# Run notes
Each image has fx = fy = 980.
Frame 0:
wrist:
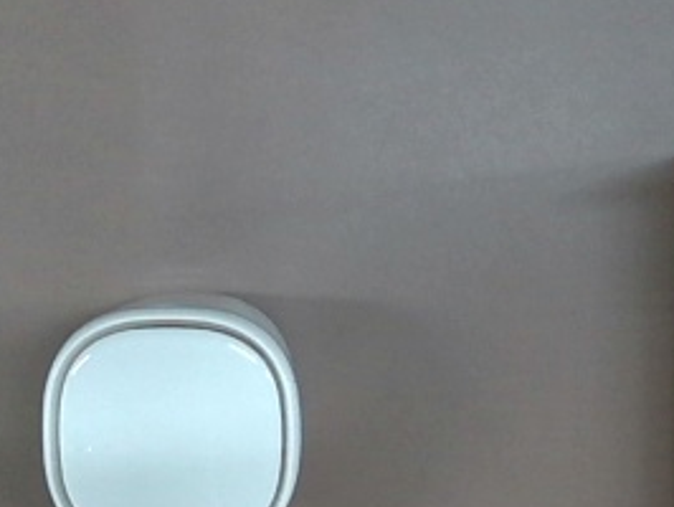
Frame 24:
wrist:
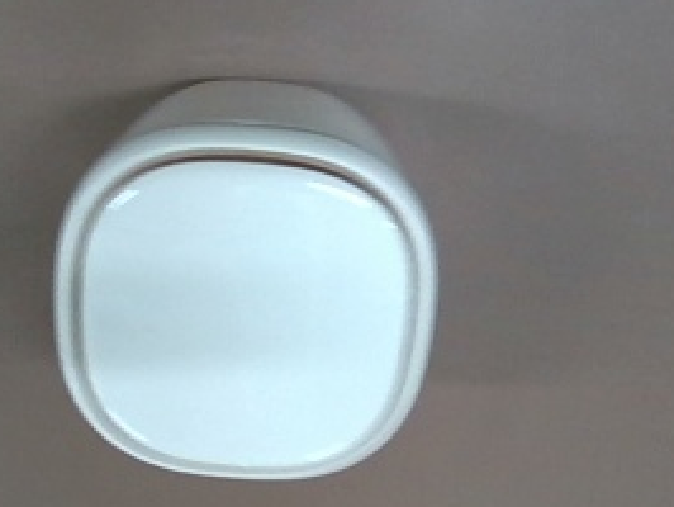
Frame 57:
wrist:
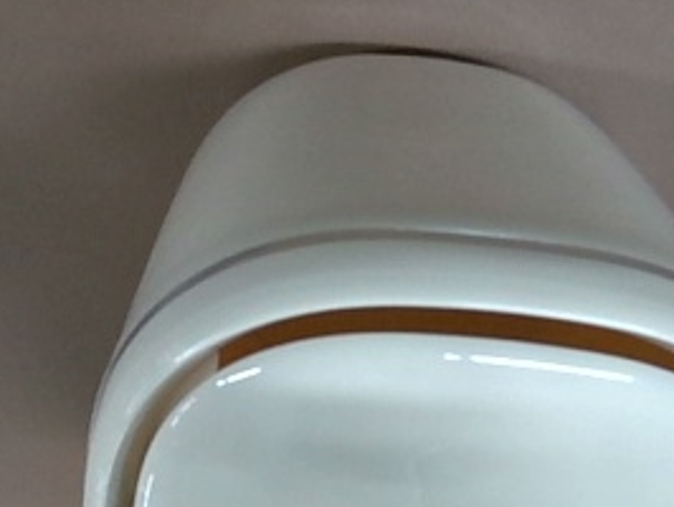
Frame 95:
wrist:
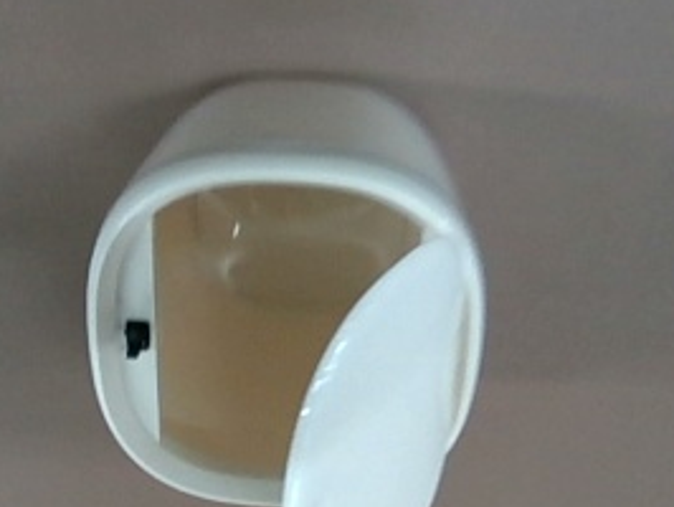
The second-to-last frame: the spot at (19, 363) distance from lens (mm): 318
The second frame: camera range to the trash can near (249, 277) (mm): 333
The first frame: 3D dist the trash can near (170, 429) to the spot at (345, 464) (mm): 177
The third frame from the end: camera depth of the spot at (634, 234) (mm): 477
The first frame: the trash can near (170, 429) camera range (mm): 495
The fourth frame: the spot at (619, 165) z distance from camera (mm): 437
